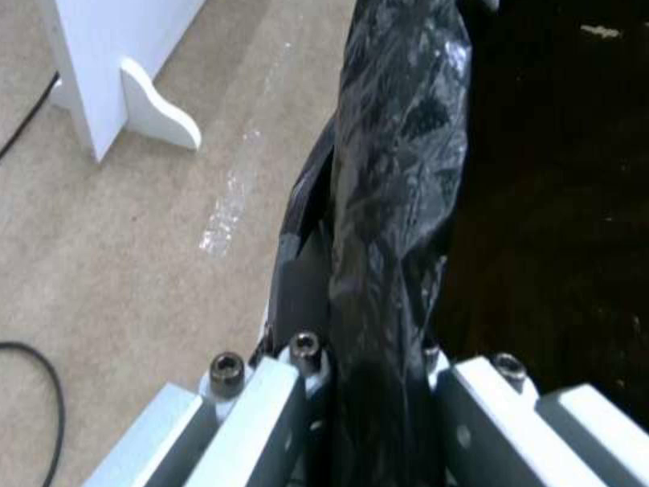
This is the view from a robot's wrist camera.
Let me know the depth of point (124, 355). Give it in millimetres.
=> 533
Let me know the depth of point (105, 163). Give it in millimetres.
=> 686
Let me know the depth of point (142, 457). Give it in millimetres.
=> 67
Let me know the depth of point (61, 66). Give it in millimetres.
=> 551
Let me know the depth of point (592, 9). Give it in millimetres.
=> 162
